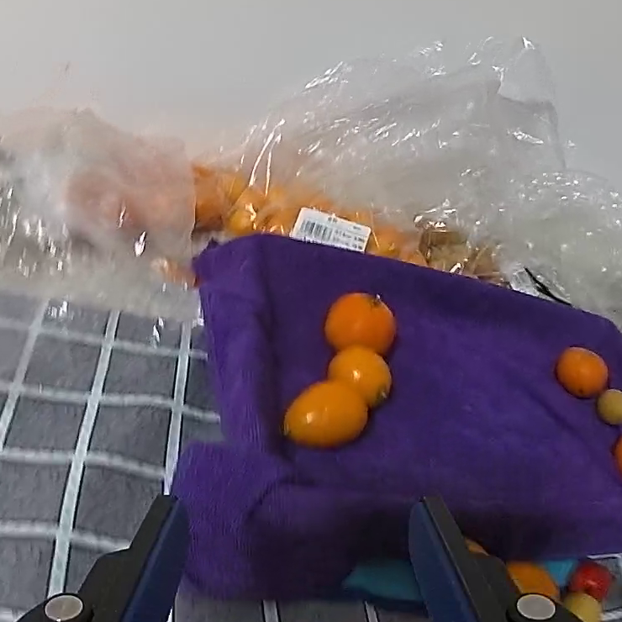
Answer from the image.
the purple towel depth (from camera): 30.2 centimeters
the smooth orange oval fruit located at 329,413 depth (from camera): 24.2 centimeters
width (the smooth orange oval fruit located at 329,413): 4.0 centimeters
